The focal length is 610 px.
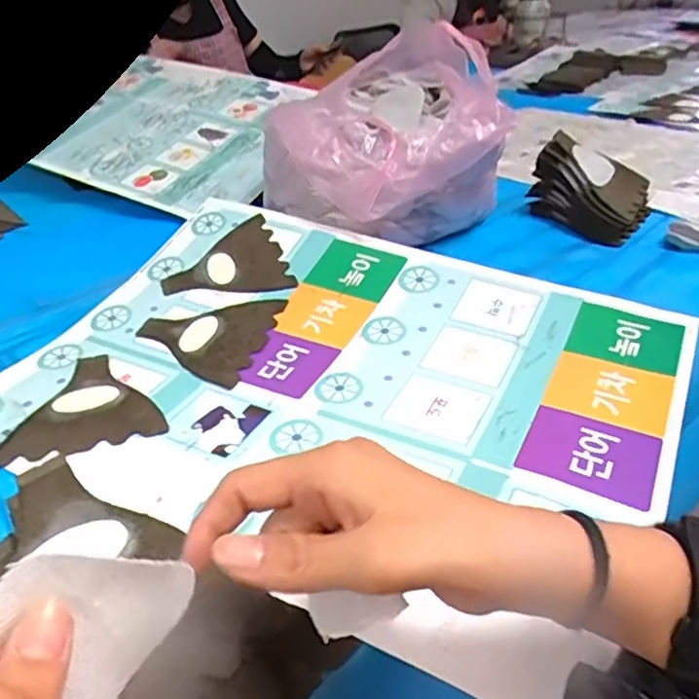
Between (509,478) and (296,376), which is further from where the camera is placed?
(296,376)

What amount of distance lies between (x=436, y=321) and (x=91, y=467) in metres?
0.310

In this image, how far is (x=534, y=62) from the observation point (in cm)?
150.7

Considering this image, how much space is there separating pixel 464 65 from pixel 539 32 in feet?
3.536

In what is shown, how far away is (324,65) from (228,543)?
155.8 cm

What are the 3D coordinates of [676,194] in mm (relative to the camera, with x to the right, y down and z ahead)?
(389, -185, 727)

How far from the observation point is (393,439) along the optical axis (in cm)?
44.6

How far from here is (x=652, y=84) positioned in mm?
1139

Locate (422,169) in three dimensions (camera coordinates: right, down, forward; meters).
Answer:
(0.074, -0.184, 0.627)

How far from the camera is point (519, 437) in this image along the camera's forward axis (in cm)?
43.6

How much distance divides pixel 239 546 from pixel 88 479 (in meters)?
0.246

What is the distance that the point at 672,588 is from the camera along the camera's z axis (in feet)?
0.771

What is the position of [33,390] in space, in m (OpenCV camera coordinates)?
(-0.272, 0.036, 0.526)

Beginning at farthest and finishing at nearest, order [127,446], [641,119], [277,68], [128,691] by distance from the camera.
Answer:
[277,68]
[641,119]
[127,446]
[128,691]

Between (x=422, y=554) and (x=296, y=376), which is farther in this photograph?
(x=296, y=376)

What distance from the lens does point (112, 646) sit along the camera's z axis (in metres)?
0.203

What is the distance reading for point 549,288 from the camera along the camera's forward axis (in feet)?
1.847

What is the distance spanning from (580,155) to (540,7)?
1143 millimetres

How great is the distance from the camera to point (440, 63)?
780 millimetres

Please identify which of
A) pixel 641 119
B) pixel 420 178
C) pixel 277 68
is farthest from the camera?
pixel 277 68

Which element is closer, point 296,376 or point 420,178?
point 296,376

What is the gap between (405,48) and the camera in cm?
81.8

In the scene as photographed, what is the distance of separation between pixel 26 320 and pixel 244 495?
0.497 meters
